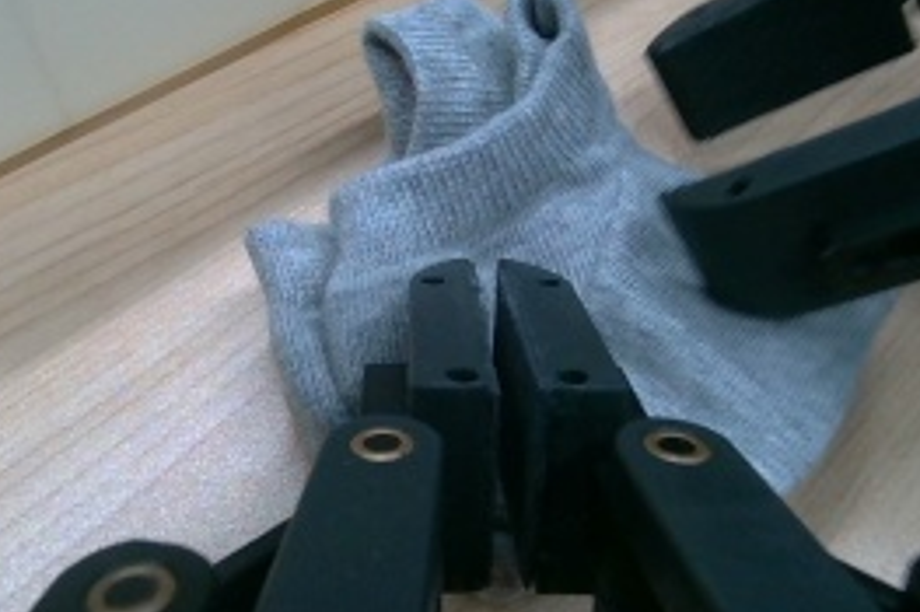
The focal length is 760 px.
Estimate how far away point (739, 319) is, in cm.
10.2
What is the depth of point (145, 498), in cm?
11.0
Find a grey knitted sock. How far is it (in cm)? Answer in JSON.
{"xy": [519, 180], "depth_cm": 10.7}
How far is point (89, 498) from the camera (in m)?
0.109
